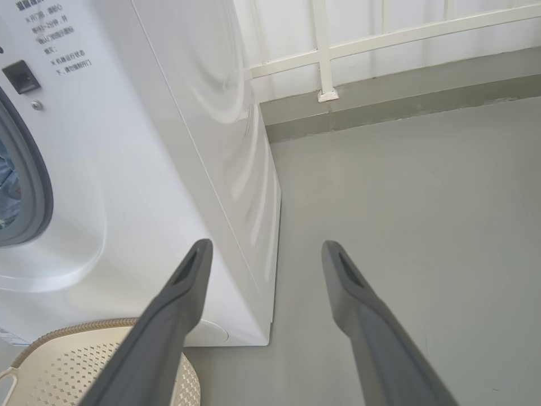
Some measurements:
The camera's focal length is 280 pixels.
measured distance the low grey curb at [404, 106] to point [122, 51] (m)	0.89
farthest of the basket at [67, 360] and point [322, 132]	point [322, 132]
distance from camera to the white railing at [326, 51] (m)	0.84
